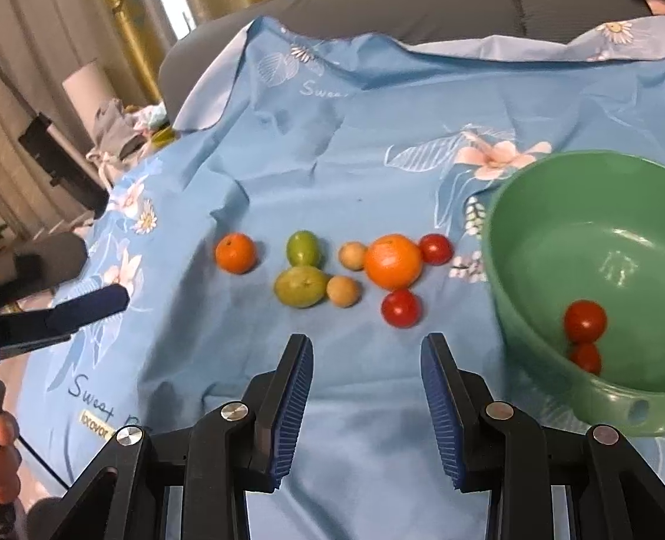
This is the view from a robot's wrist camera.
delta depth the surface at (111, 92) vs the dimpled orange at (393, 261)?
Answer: ~0.721 meters
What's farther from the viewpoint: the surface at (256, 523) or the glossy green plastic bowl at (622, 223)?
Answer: The glossy green plastic bowl at (622, 223)
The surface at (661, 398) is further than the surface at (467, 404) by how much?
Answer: ~0.023 meters
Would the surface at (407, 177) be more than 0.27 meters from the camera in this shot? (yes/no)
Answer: Yes
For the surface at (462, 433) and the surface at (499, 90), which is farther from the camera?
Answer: The surface at (499, 90)
